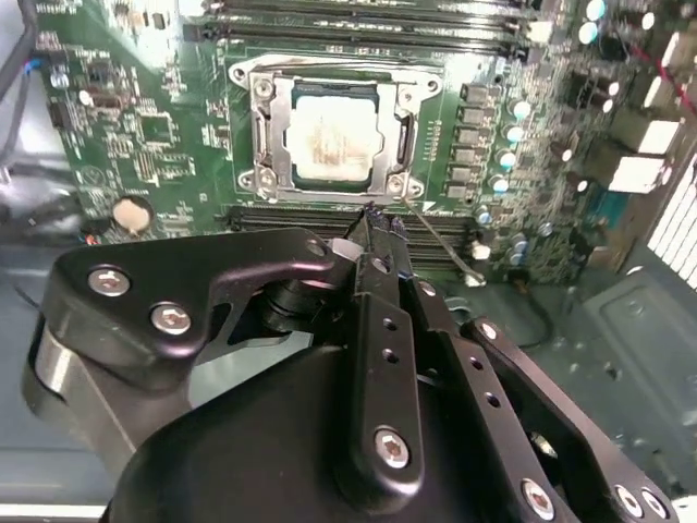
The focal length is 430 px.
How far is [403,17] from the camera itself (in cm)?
19.3

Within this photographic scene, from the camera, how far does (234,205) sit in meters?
0.25

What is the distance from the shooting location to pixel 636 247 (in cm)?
22.7

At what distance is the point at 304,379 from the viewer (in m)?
0.08

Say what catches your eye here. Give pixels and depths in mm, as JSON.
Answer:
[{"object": "silver cpu cover", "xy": [261, 129], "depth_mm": 216}, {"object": "thin silver lever rod", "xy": [450, 253], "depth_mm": 253}]

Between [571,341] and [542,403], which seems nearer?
[542,403]

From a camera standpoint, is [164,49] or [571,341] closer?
[164,49]

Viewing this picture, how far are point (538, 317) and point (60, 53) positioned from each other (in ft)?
0.93

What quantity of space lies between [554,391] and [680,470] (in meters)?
0.10

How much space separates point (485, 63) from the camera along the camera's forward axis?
8.08 inches

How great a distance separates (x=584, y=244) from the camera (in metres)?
0.25

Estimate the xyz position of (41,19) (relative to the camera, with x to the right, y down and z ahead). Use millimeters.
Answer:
(-138, -109, 193)

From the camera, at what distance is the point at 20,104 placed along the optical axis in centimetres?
22.7

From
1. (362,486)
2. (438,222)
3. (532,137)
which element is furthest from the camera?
(438,222)

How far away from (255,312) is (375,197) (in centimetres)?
14.9

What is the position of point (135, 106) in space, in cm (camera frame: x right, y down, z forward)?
(-10.6, -7.7, 21.5)

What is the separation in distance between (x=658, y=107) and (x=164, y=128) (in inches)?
9.52

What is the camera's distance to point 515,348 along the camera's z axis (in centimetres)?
11.5
